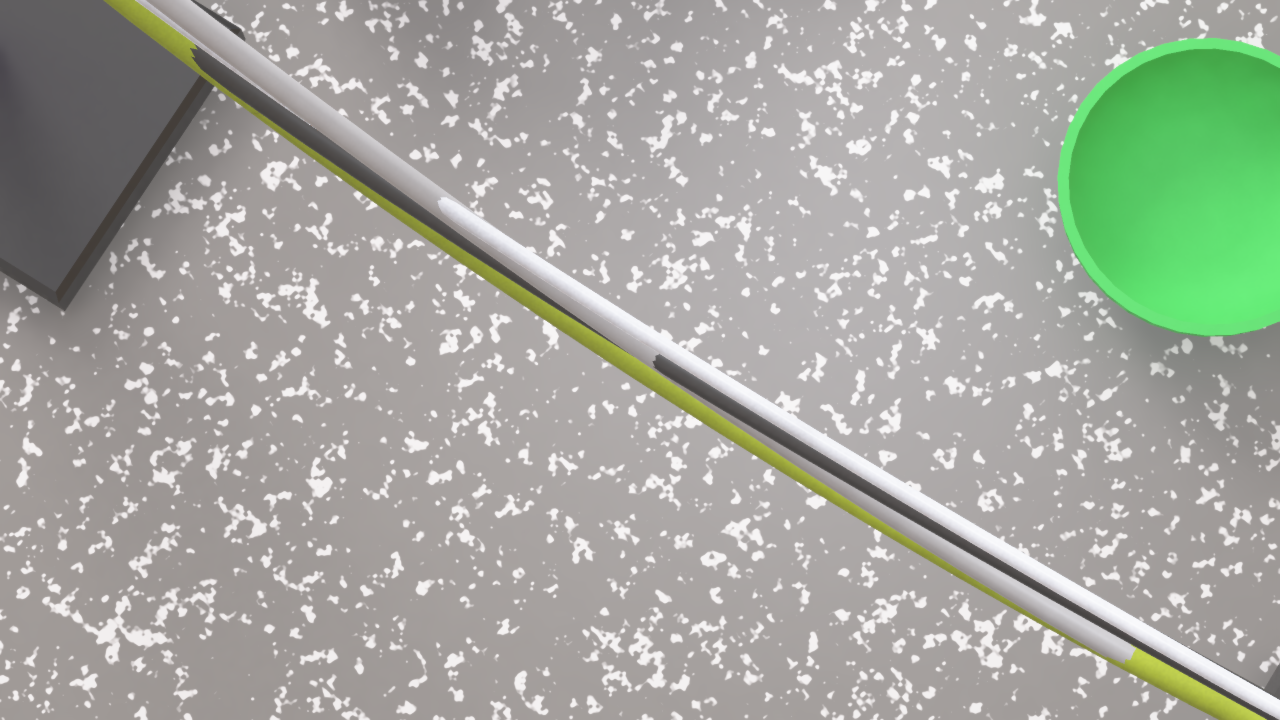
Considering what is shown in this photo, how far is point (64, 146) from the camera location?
103.3cm

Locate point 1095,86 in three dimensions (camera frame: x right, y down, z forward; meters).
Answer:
(0.124, -0.074, 1.021)

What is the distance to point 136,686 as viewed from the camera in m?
1.02

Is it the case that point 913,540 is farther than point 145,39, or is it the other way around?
point 145,39

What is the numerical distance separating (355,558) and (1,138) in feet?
0.50

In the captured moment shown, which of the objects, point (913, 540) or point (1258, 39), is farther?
point (1258, 39)

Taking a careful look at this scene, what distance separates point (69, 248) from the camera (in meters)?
1.03

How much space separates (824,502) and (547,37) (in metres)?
0.15

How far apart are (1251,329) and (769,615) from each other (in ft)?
0.49

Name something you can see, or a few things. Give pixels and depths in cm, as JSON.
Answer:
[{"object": "bowl", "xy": [1180, 186], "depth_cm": 104.0}]

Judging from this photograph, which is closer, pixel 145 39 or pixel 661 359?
pixel 661 359

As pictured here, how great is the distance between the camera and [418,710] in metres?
1.02

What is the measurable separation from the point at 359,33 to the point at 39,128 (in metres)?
0.09

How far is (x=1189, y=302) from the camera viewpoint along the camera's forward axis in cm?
103.0

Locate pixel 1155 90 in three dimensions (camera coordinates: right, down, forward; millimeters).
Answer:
(142, -74, 1036)

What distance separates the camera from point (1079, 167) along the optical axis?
1029 mm

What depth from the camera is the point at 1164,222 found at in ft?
3.41

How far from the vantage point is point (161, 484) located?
3.380 ft
